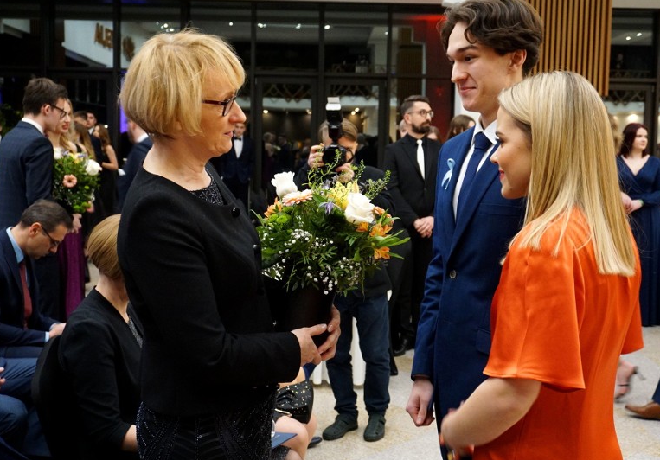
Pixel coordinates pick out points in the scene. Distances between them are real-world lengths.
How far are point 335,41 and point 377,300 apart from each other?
6.98 metres

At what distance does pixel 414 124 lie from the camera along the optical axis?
6.02 meters

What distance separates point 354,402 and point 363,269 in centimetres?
276

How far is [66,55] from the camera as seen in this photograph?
1067cm

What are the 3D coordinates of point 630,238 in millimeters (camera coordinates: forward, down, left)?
(1568, 17, -624)

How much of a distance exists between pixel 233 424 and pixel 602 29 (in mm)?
9351

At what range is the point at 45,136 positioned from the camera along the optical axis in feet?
16.4

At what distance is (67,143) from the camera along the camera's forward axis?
5.97m

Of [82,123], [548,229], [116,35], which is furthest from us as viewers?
[116,35]

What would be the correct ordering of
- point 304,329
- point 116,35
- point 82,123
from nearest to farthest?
point 304,329, point 82,123, point 116,35

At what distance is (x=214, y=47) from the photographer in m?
1.64

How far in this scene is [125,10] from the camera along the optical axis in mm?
10602

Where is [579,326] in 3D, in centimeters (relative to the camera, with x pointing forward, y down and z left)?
(147, 19, -49)

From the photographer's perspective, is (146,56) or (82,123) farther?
(82,123)

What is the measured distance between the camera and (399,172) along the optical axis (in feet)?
19.9

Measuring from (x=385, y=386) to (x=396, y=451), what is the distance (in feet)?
1.29

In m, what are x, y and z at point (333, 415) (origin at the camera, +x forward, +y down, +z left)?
(4.75, 1.17, -0.02)

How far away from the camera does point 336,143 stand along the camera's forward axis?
13.0 ft

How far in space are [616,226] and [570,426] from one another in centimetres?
42

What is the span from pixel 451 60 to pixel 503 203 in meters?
0.61

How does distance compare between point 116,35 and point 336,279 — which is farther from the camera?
point 116,35

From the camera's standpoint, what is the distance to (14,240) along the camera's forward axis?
3942mm

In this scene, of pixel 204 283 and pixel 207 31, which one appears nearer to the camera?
pixel 204 283
